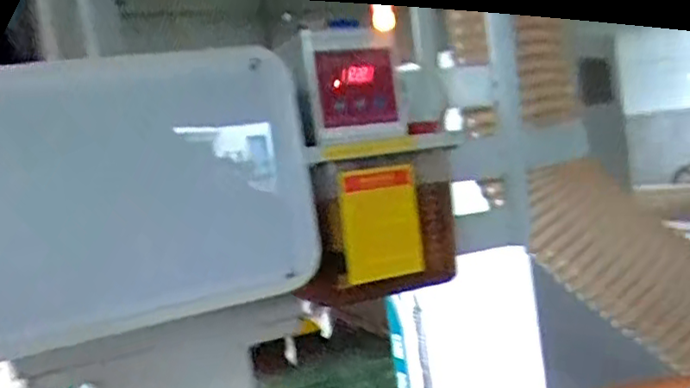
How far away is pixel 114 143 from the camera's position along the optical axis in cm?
55.5

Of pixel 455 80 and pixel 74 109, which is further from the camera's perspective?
pixel 455 80

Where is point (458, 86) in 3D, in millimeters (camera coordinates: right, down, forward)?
(166, -158, 950)

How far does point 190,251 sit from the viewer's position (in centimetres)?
58.4

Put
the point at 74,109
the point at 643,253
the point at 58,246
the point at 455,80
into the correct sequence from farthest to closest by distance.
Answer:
the point at 455,80
the point at 643,253
the point at 58,246
the point at 74,109

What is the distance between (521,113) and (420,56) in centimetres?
19.1

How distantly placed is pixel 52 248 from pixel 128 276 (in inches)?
3.02

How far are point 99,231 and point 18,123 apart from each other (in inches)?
4.64

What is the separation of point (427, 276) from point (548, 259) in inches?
12.54

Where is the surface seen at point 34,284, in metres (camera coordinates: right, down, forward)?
(-0.300, 0.088, 0.627)

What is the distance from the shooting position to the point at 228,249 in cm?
57.2

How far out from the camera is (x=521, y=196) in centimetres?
82.0

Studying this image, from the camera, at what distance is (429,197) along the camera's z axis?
59.7 centimetres

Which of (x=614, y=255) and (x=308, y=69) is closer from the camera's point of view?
(x=308, y=69)

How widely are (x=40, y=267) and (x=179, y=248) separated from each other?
0.149m

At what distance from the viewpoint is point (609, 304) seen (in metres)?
0.852

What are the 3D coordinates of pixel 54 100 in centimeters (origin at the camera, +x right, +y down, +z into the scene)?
(-24.8, -8.0, 55.4)

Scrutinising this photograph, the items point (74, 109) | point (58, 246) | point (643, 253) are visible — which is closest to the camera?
point (74, 109)

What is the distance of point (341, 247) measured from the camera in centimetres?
57.7

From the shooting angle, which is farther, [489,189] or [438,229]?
[489,189]

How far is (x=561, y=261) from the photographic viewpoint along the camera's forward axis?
0.836m

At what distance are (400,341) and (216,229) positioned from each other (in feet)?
5.426

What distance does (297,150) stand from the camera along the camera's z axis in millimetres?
539
